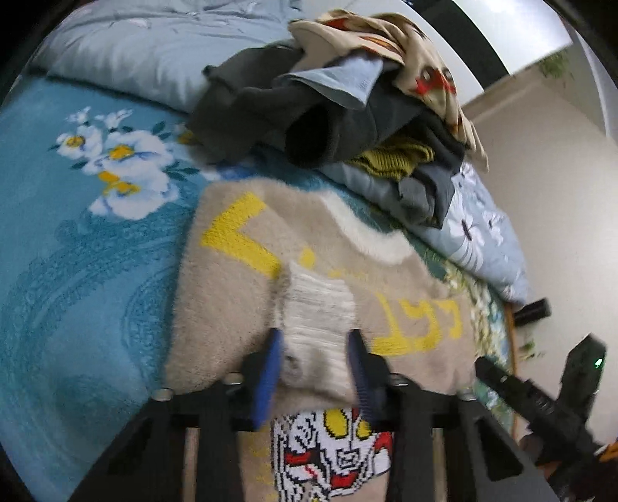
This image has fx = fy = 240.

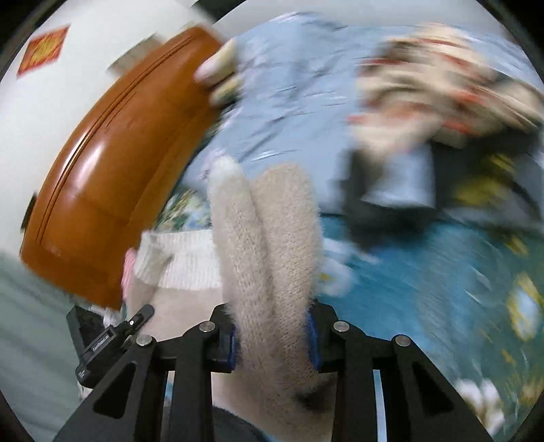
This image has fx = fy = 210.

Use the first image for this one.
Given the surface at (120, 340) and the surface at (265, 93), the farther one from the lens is the surface at (265, 93).
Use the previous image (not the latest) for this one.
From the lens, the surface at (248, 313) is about 0.119 m away.
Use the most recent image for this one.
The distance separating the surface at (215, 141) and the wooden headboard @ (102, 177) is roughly 0.552 m.
